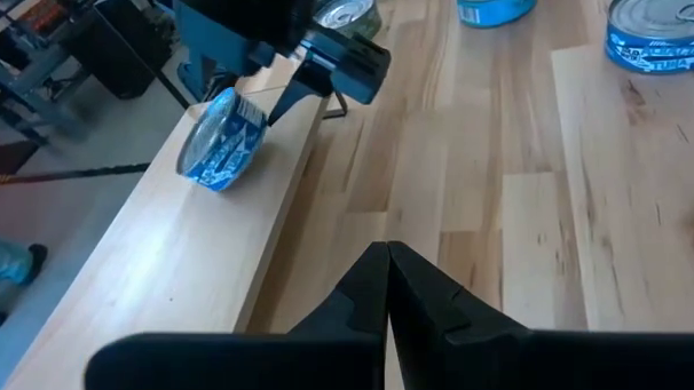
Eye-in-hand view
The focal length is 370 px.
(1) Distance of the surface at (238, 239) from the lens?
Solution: approximately 286mm
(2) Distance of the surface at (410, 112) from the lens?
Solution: approximately 365mm
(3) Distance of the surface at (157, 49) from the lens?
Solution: approximately 3184mm
